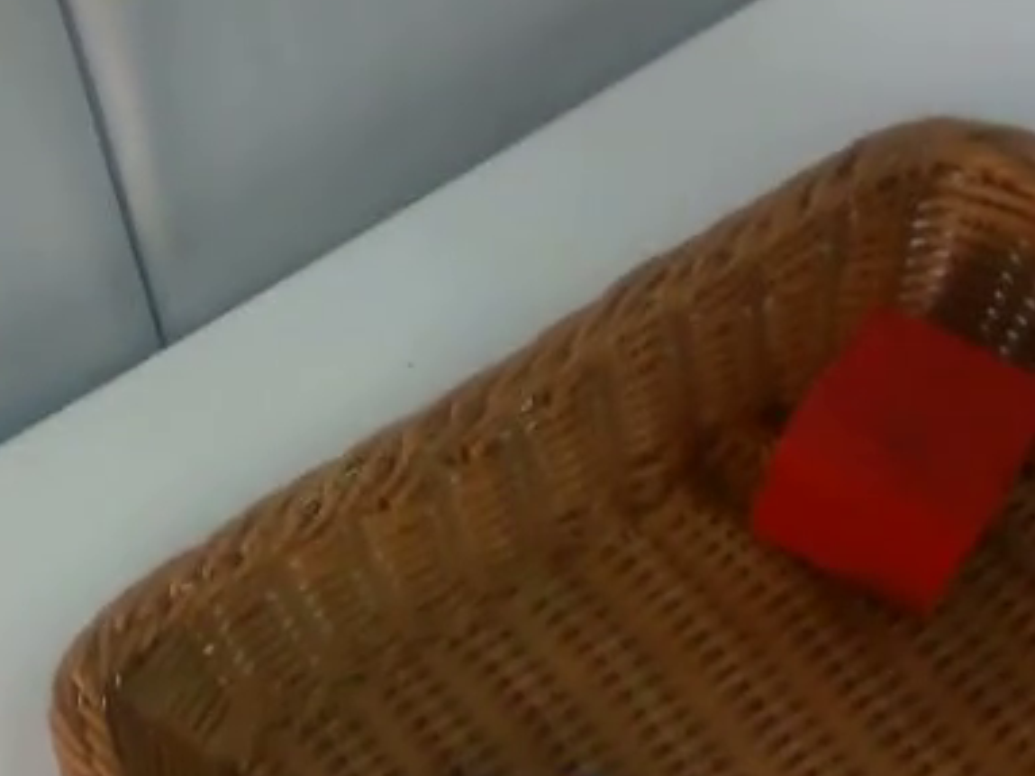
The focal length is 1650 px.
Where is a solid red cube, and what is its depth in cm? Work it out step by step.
Pixel: (901, 455)
Endpoints: (841, 575), (959, 338)
Size in pixels = √((959 − 841)² + (575 − 338)²) = 265 px
Real size ≈ 6.4 cm
Depth = focal length × real size ÷ size in pixels = 1650 × 6.4 ÷ 265 = 39.8 cm
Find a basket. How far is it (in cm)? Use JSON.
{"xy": [514, 604], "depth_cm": 44.0}
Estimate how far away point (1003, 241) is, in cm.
42.8
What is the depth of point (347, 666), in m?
0.432
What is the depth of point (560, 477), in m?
0.429
